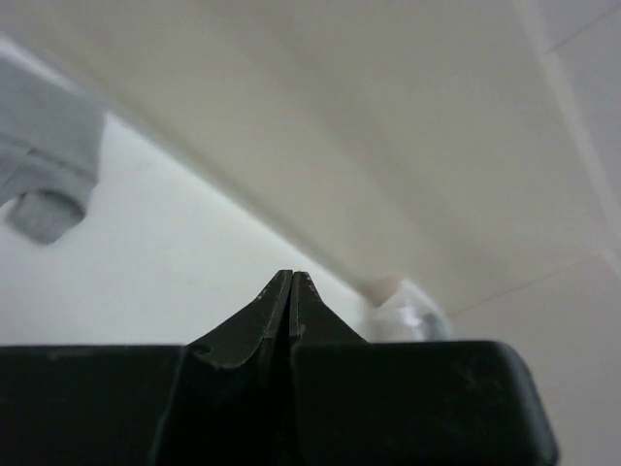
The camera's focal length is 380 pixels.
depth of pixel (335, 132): 63.4 cm.
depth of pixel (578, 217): 76.2 cm.
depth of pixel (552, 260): 86.6 cm.
